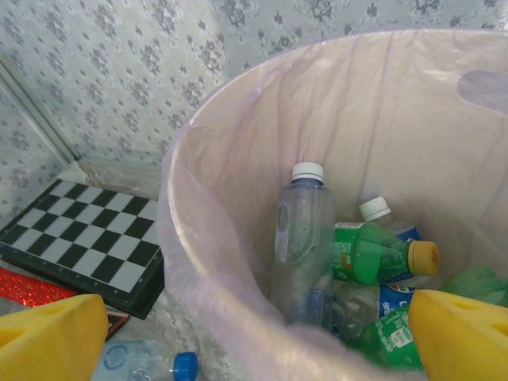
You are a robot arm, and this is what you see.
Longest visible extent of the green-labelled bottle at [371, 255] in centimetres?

9.1 centimeters.

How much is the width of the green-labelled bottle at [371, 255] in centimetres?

4.7 centimeters.

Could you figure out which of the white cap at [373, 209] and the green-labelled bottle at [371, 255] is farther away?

The white cap.

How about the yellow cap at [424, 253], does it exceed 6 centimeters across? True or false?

False.

